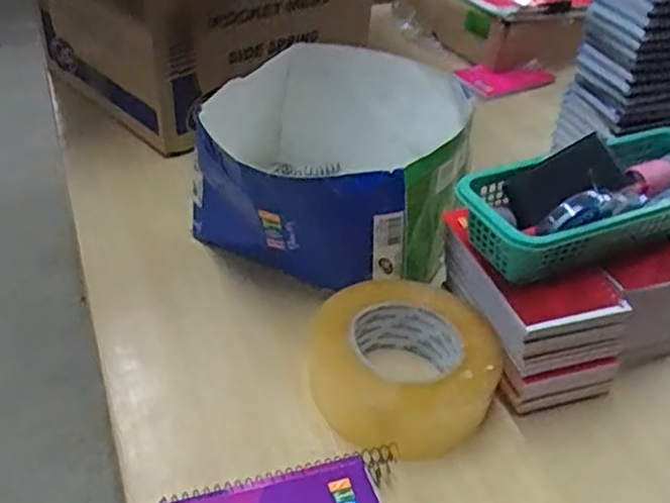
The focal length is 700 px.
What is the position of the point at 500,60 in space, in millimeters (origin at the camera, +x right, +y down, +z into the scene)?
(244, -281, 1023)

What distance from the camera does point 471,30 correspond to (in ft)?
3.508

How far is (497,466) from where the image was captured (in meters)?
0.469

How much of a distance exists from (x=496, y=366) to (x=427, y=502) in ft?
0.353

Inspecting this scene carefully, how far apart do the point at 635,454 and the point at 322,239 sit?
11.01 inches

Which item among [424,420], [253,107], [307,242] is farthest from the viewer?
[253,107]

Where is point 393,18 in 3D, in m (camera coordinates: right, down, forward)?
(0.098, -0.392, 1.170)

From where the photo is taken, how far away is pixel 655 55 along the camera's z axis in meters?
0.694

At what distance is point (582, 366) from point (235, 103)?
381 millimetres

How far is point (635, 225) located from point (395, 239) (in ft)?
0.568

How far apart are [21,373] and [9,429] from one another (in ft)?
0.690

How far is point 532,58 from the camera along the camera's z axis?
1047 mm

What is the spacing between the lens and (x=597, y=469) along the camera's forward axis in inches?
19.10

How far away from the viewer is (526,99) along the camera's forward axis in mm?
1007

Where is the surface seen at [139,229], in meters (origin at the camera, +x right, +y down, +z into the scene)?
(-0.238, -0.026, 0.848)

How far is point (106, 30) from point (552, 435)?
0.651 metres

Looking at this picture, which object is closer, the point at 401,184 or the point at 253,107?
the point at 401,184

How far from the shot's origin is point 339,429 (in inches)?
19.09

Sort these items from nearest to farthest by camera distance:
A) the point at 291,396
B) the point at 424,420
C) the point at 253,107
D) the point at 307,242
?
the point at 424,420 → the point at 291,396 → the point at 307,242 → the point at 253,107

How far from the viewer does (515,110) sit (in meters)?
0.983

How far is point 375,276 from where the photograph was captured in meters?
0.561

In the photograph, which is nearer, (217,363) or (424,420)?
(424,420)
